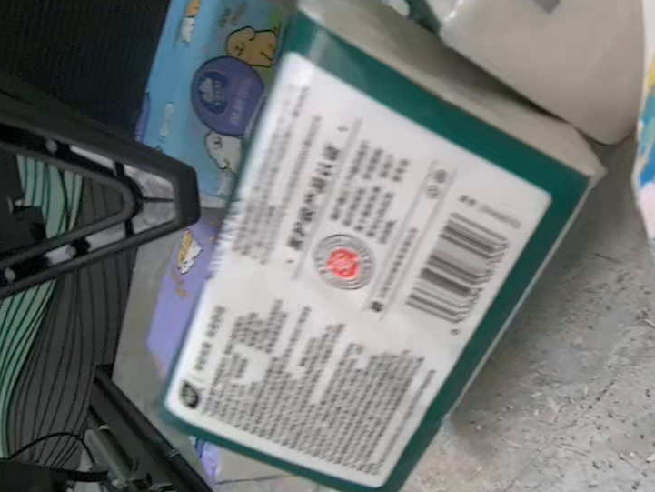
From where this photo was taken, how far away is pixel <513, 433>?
about 22.5cm
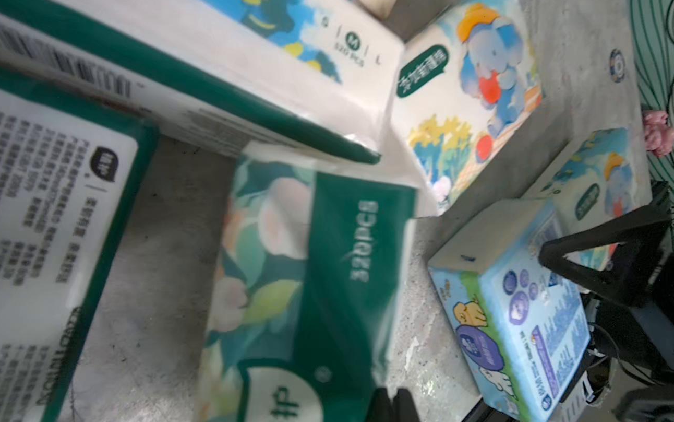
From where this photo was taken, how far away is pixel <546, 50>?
about 33.4cm
